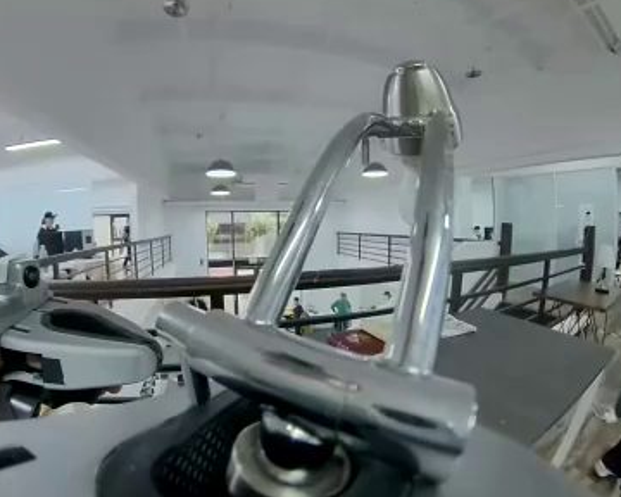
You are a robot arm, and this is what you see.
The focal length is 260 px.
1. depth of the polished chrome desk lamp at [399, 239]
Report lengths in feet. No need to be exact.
22 ft
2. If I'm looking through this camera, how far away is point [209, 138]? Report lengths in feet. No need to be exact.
17 ft
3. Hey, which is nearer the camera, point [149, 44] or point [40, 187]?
point [149, 44]
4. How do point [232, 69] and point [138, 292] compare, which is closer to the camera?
point [138, 292]
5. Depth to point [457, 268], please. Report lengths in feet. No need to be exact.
5 ft
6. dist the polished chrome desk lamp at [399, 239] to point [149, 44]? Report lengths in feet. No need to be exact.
21 ft
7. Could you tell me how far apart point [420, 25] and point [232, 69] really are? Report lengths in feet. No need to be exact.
9 ft
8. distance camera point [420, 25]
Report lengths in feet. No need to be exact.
8 ft
